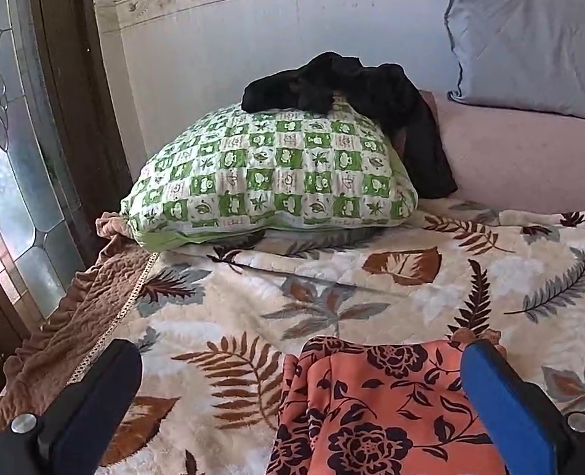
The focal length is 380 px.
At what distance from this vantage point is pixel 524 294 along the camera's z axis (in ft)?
1.655

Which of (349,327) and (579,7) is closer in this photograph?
(349,327)

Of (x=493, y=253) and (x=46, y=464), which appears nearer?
(x=46, y=464)

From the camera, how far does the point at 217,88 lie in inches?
41.60

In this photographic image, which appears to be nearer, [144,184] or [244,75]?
[144,184]

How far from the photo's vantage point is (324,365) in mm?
381

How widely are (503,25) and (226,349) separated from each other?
0.848m

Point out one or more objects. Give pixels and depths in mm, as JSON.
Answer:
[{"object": "black garment", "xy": [350, 94], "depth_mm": 724}, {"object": "grey pillow", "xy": [553, 45], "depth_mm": 623}, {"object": "leaf-print blanket", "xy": [577, 303], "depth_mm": 464}, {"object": "green checked pillow", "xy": [276, 186], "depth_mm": 614}]

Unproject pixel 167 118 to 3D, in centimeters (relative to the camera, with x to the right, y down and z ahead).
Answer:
(-41.5, -39.2, 115.8)

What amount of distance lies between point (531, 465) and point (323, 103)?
2.269 ft

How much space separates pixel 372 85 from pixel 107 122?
839mm

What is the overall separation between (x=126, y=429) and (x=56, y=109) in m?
0.902

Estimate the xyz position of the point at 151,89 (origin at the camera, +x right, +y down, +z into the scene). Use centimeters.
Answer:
(-46.4, -48.3, 111.2)

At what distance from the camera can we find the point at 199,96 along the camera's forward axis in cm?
108.7

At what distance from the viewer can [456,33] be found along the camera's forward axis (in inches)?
28.10

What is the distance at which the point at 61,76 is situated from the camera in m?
0.865

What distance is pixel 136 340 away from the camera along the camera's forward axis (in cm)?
50.6

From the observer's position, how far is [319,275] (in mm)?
580
